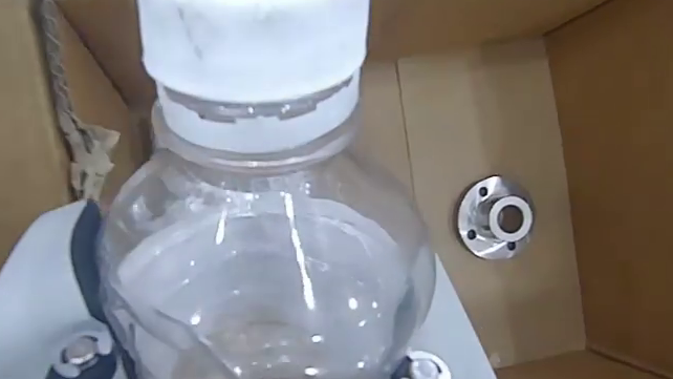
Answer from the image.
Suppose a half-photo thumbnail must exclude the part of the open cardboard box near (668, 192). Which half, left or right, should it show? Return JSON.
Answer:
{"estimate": "left"}
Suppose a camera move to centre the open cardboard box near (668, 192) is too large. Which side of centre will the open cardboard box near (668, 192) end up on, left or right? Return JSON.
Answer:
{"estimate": "left"}
